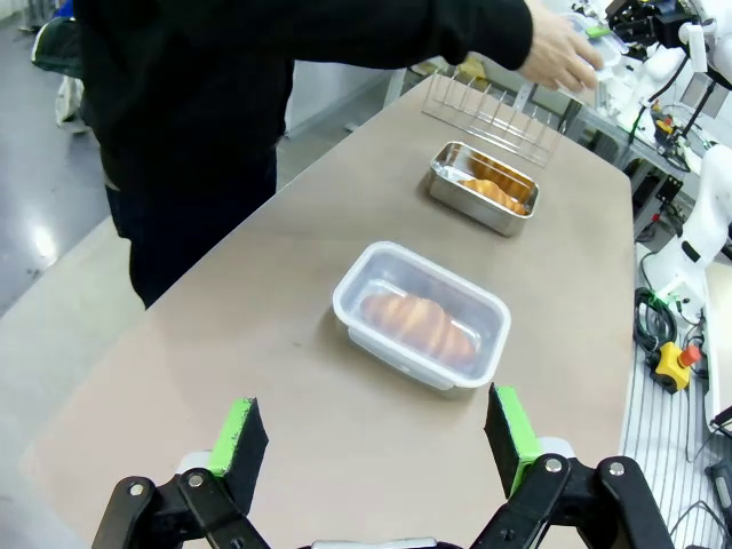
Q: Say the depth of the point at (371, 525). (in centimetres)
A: Roughly 35.0 cm.
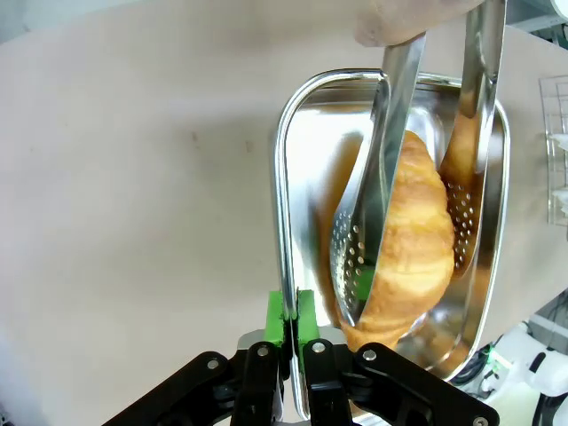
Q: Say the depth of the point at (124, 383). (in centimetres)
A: Roughly 33.6 cm.
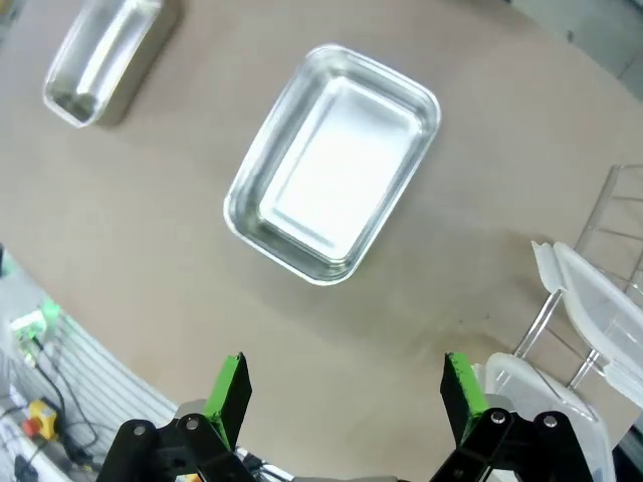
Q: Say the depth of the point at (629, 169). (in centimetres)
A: Roughly 28.2 cm.
